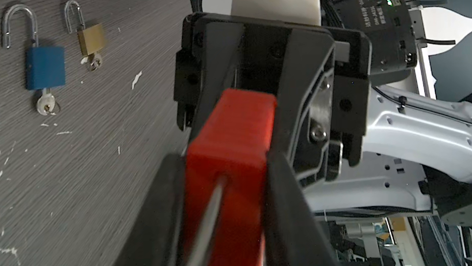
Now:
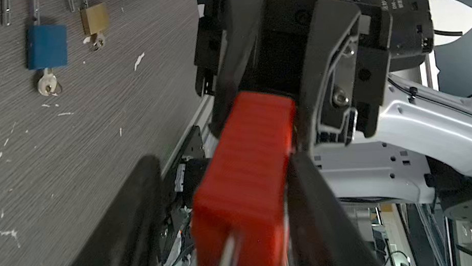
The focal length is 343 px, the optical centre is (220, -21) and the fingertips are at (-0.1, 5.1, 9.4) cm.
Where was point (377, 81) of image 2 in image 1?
[358, 109]
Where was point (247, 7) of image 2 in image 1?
[223, 41]
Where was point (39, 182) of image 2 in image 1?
[38, 201]
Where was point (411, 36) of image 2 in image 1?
[395, 51]
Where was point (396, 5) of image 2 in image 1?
[378, 21]
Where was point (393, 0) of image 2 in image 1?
[375, 15]
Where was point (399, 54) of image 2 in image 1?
[383, 70]
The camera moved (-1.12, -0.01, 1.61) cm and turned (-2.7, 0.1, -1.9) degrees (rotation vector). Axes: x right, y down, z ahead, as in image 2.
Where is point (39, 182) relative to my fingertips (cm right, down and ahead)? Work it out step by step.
Match in image 1: (38, 201)
Lens distortion: small
Corrected for the turn = (38, 201) rotated by (2.7, -0.1, 1.9) degrees = (36, 173)
Shift in y = 173 - 182 = -9 px, too small to triangulate
Estimated depth: about 28.4 cm
Right of the camera: about -15.1 cm
Down from the camera: about 15.7 cm
From the fingertips = (right, down, depth) - fingertips = (-15.1, 15.7, 28.4) - (-0.1, 5.1, 9.4) = (-15.0, 10.6, 19.0) cm
If I closed now, would that point be between the fingertips? no
